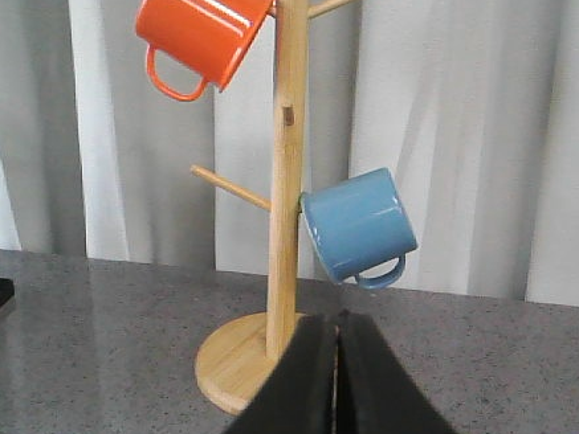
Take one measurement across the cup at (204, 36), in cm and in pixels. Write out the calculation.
Real span: about 7.0 cm
Edge pixels: (143, 2), (241, 57)
Apparent span = sqrt((241 - 143)^2 + (57 - 2)^2) = 112 px
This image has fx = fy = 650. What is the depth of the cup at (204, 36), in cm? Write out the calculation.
Distance from the camera = focal length * real span / apparent span = 650 * 7.0 / 112 = 40.6 cm
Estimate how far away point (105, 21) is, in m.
0.587
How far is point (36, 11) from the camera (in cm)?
63.3
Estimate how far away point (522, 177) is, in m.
0.623
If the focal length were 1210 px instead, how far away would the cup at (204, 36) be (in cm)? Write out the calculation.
Distance from the camera = focal length * real span / apparent span = 1210 * 7.0 / 112 = 75.6 cm
